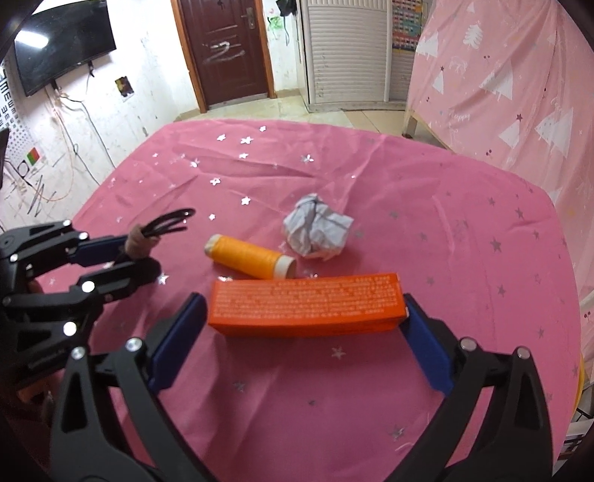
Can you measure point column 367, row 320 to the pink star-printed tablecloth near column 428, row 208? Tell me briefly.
roughly 11.1 centimetres
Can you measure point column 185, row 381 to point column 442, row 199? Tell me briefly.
Just about 22.1 centimetres.
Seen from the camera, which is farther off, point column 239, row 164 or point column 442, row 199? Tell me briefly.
Point column 239, row 164.
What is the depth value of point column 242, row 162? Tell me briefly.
20.8 centimetres from the camera.
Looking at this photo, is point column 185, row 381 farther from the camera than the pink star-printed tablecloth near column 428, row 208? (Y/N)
N
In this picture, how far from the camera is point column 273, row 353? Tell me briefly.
Point column 273, row 353 sits about 10.9 centimetres away.
